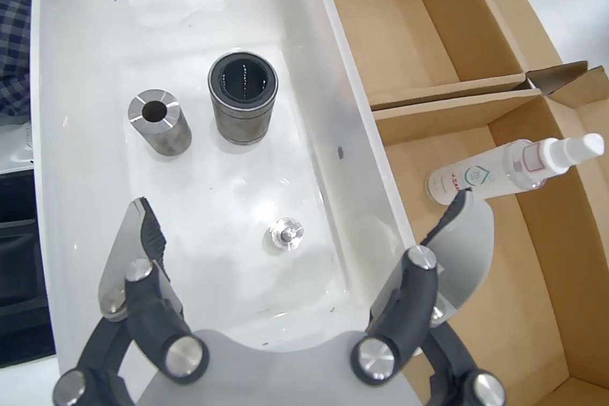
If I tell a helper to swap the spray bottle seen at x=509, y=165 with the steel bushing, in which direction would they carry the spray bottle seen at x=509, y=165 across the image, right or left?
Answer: left
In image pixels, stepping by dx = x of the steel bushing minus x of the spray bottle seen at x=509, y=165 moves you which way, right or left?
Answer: left
